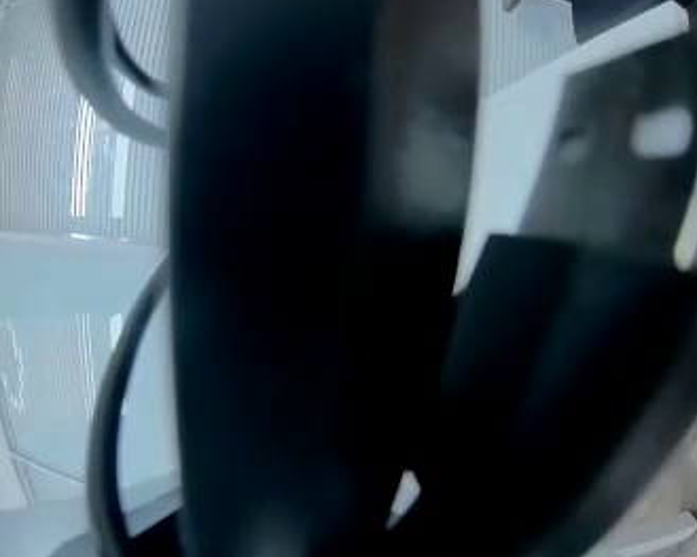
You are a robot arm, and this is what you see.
The distance from the camera to the surface at (530,117) is 49.5 cm.
Along the camera's viewing axis, the surface at (490,174) is 60.8 cm out.
From the viewpoint of this photo, the surface at (145,255) is 78.5 cm away.
